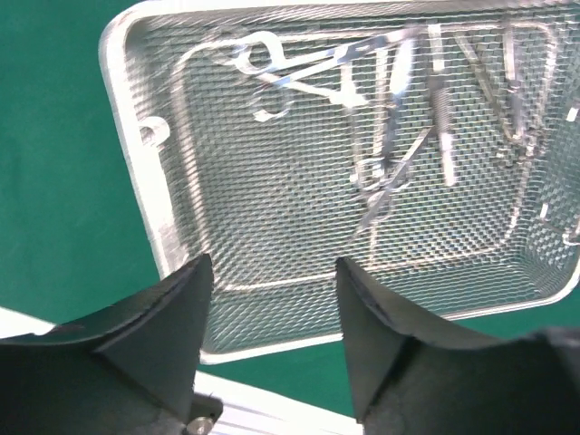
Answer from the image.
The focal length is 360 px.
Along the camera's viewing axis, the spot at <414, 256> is 35.4 centimetres out.
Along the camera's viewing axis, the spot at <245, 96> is 26.6 centimetres out.
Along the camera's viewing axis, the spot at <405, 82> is 28.0 centimetres out.
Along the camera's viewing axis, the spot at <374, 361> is 8.5 centimetres out.
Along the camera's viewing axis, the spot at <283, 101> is 27.1 centimetres out.
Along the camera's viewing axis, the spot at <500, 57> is 28.3 centimetres out.
